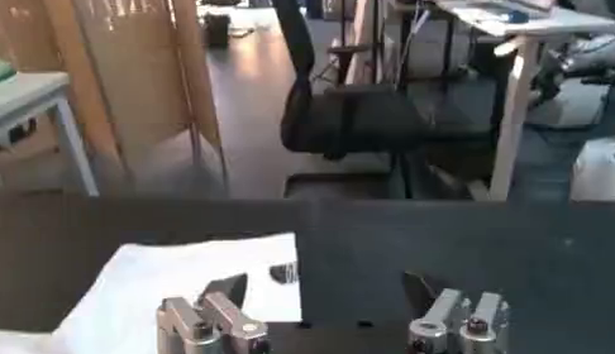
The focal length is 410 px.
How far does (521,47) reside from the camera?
139.9 cm

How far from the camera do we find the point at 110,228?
464mm

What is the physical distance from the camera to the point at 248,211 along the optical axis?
47.8 cm

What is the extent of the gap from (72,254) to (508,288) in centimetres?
42.6

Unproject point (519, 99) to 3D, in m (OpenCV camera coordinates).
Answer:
(0.779, -0.285, 1.513)

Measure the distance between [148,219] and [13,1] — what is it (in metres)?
2.26

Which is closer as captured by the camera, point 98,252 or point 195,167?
point 98,252

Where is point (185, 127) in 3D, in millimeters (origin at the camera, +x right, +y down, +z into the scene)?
(-752, -306, 2539)

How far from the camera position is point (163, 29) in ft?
7.37

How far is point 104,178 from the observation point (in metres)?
2.32

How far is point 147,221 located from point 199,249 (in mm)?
93

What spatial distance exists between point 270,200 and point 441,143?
6.858 feet

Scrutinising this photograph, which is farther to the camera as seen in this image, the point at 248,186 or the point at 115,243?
the point at 248,186

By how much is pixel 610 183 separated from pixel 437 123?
1200 millimetres

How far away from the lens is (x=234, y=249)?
1.370ft

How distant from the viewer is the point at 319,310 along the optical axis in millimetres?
345

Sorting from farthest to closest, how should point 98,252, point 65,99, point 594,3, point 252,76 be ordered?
point 252,76 → point 594,3 → point 65,99 → point 98,252

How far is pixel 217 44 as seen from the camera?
203.93 inches

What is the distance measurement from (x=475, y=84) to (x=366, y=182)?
5.886 ft

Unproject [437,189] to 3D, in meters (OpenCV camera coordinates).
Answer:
(0.630, 0.059, 2.005)

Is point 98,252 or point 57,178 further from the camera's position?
point 57,178

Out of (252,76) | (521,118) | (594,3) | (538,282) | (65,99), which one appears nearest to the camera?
(538,282)

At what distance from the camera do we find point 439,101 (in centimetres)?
299.0
